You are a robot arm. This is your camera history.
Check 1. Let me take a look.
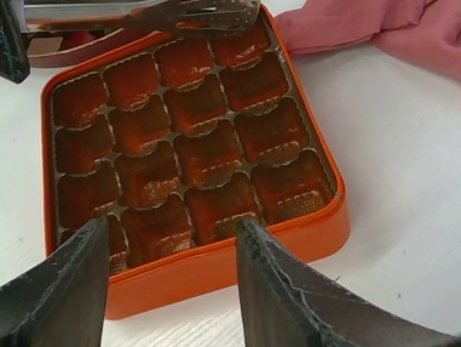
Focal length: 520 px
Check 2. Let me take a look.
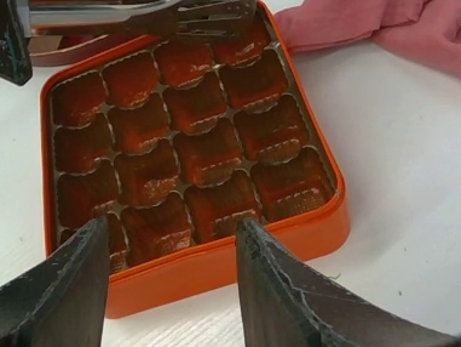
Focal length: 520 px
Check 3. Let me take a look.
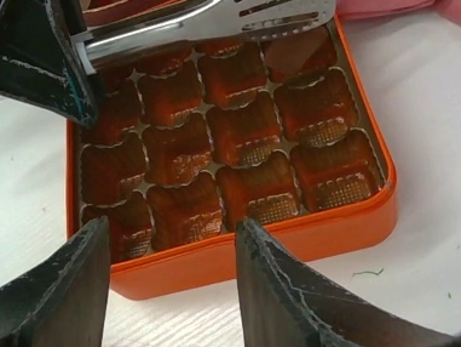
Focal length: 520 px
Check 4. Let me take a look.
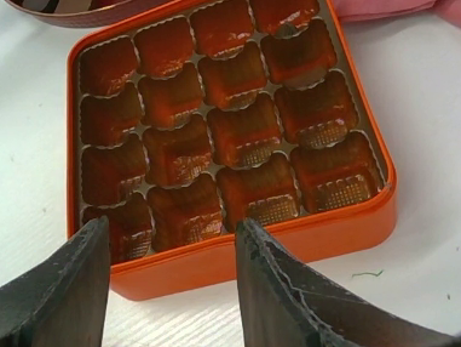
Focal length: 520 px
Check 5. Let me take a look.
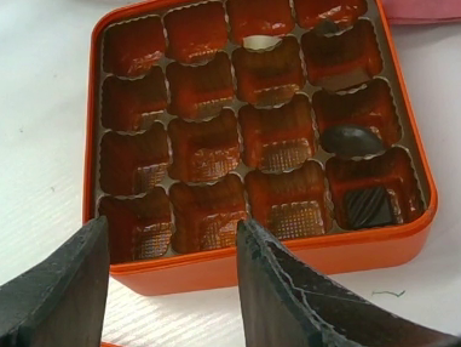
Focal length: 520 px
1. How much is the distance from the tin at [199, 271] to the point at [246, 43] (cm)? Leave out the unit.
15.6
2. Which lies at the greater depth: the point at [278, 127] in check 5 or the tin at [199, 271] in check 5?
point at [278, 127] in check 5
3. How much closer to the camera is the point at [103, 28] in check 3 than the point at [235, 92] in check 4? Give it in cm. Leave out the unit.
5.6
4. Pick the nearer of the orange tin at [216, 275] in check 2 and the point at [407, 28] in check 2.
orange tin at [216, 275] in check 2
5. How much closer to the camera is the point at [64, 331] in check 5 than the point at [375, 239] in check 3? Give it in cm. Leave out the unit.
21.5
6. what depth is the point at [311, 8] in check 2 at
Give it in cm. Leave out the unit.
38.5
